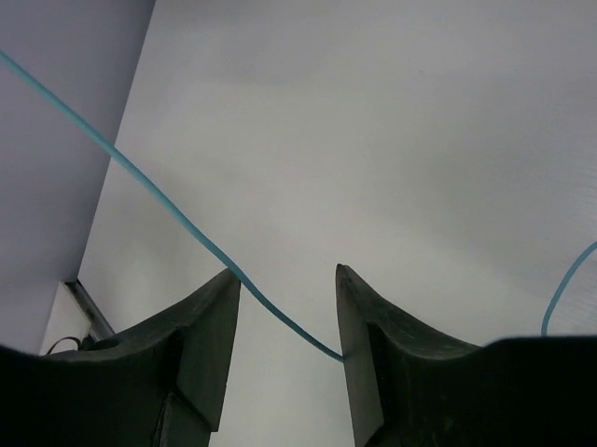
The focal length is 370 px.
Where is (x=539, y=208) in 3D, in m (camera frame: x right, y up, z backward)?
(0.141, 0.011, -0.215)

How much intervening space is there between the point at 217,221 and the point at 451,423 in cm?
39.7

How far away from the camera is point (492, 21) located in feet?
0.81

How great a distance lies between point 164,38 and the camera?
0.59 meters

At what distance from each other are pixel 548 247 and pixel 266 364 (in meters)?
0.25

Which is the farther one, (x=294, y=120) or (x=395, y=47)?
(x=294, y=120)

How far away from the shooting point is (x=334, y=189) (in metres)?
0.32

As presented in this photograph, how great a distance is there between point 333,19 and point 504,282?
27.7 centimetres

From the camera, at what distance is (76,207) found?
71.5 centimetres

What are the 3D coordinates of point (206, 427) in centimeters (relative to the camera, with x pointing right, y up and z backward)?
(-2.5, -5.4, -9.8)

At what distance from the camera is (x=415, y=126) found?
0.902 feet

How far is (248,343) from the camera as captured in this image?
36.2 cm

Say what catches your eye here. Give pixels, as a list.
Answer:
- thin light-blue cable [169,208]

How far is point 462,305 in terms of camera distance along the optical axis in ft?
0.77

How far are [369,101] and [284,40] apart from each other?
14.5 centimetres

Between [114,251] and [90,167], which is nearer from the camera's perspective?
[114,251]

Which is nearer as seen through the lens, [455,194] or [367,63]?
[455,194]

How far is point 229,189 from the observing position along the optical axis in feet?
1.36
